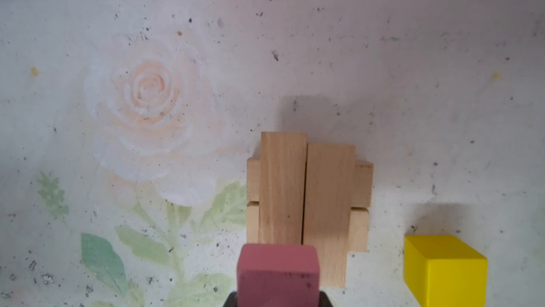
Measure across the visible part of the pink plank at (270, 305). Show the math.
Actual size ~ 2.8 cm
Edges: (237, 305), (318, 305)
Size in pixels = 318 - 237 = 81 px
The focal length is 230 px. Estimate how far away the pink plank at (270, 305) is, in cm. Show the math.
Distance from the camera = focal length * actual size / size in pixels = 230 * 2.8 / 81 = 8.0 cm
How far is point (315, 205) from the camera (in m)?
0.125
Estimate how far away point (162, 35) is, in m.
0.149
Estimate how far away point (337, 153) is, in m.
0.119
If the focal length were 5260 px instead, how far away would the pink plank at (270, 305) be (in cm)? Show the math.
Distance from the camera = focal length * actual size / size in pixels = 5260 * 2.8 / 81 = 181.8 cm
